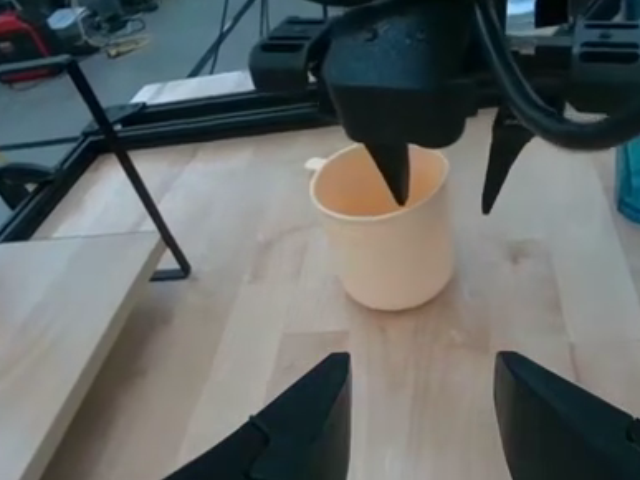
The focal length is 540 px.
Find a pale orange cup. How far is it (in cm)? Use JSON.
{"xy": [389, 239], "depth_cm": 30.9}
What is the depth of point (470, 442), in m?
0.290
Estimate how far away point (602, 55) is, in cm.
20.5
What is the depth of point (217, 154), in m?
0.572
